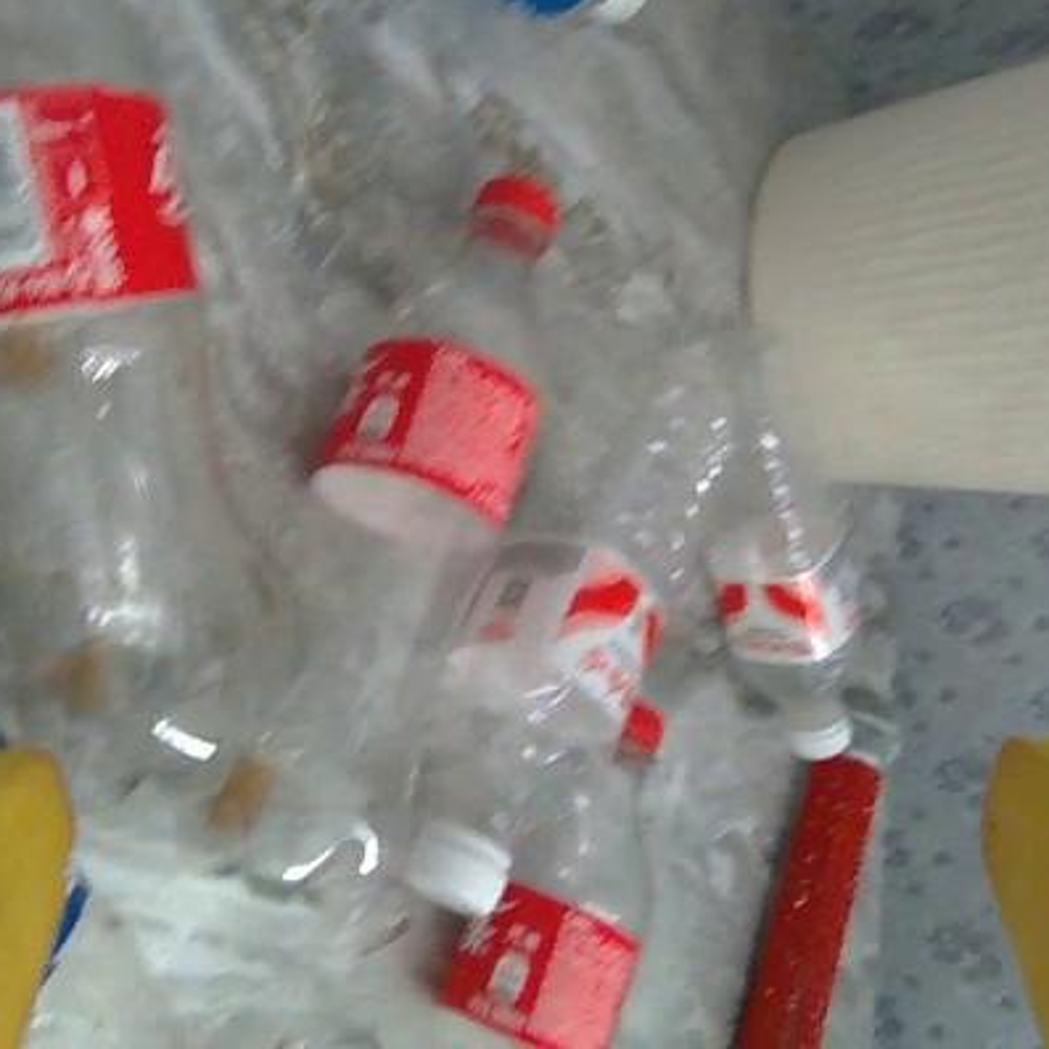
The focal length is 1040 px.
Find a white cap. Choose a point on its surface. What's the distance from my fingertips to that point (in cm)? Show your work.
Where the fingertips would meet: at (521, 806), depth ≈ 9.3 cm
White cap: at (455, 865), depth ≈ 32.4 cm
Forward = object depth - fingertip depth = 32.4 - 9.3 = 23.1 cm
Right of the fingertips ≈ -1.7 cm
Down from the fingertips ≈ 10.6 cm
Total distance = √(forward² + right² + down²) = √(23.1² + (-1.7)² + 10.6²) = 25.5 cm
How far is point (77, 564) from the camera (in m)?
0.277
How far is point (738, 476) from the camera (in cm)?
48.8
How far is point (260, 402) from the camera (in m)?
0.326
